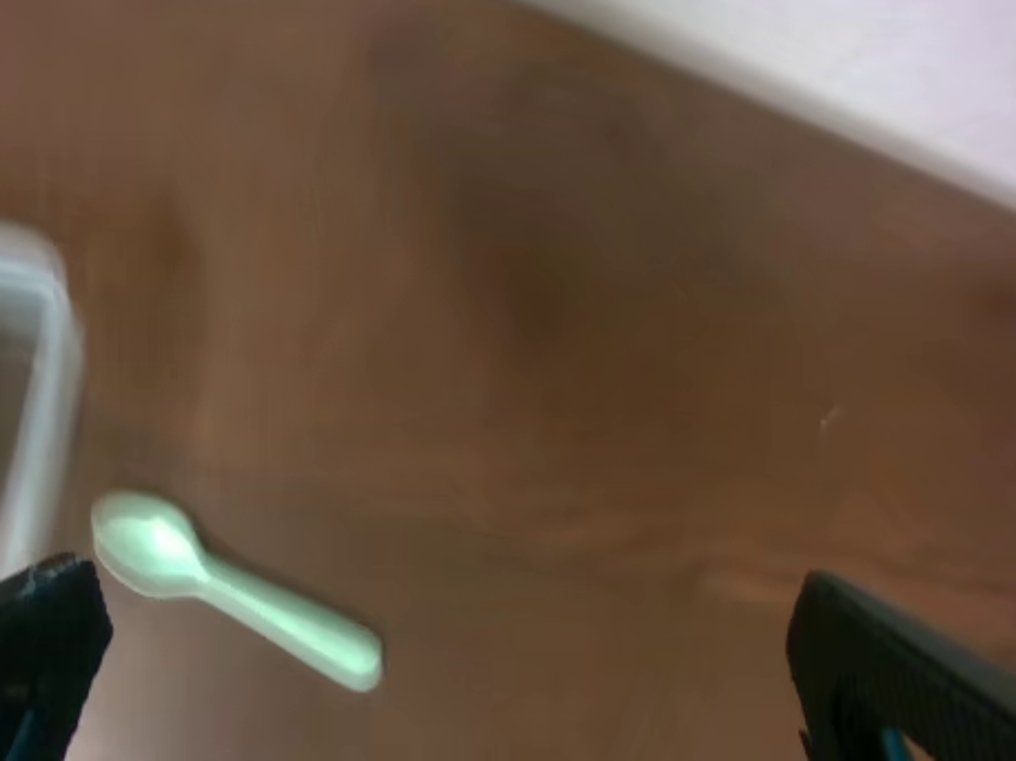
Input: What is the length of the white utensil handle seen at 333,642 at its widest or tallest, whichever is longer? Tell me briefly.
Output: Somewhere around 10 centimetres.
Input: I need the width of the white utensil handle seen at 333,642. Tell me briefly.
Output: roughly 3 centimetres
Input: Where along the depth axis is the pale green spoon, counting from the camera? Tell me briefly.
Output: I'd estimate 35 centimetres.
